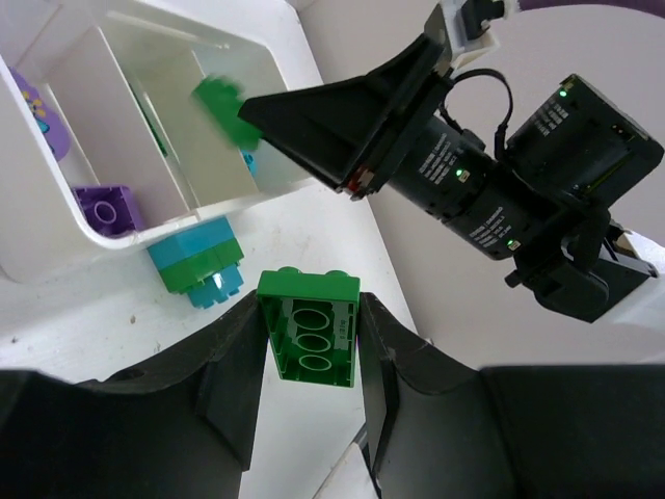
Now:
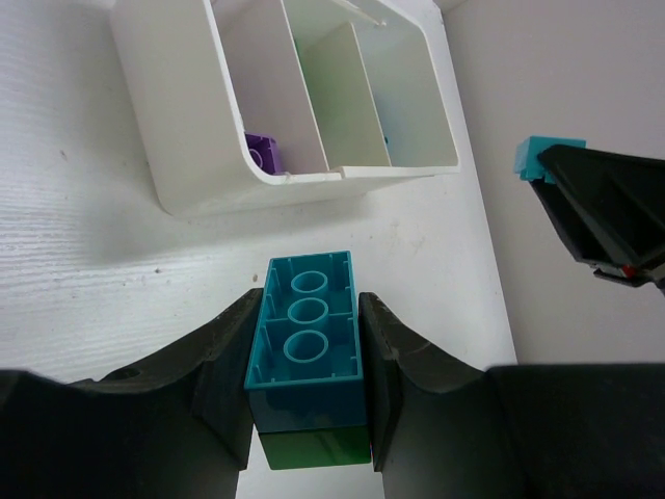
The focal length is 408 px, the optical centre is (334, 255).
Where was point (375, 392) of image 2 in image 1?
on the gripper
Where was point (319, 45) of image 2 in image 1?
[164, 73]
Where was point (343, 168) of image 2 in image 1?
[197, 211]
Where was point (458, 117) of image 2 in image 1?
hidden
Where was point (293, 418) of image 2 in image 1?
moved
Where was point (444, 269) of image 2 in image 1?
[333, 265]
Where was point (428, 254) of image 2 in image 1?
[315, 254]
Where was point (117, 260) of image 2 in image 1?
out of view
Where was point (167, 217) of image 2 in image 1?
[18, 285]
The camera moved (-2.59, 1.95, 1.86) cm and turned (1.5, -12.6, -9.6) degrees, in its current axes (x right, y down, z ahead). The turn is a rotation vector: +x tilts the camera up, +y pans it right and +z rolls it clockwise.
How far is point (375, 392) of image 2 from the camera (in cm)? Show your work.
Same point in image 1: it moves with the camera, so can't triangulate
Depth by eye ≈ 10.0 cm
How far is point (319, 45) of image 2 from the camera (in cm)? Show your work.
Same point in image 1: (164, 73)
Lens distortion: small
Corrected for the turn = (164, 73) rotated by (-1.5, 12.6, 9.6) degrees = (292, 78)
Disparity in y = 78 - 45 = 33 px
Pixels from centre = 78 - 255 = -177 px
Depth = (focal length · move down - pixels from centre · move ahead) / disparity = (408 · 1.95 - (-177) · 1.86) / 33 = (795.6 - (-329.22)) / 33 = 1124.82 / 33 = 34.1 cm
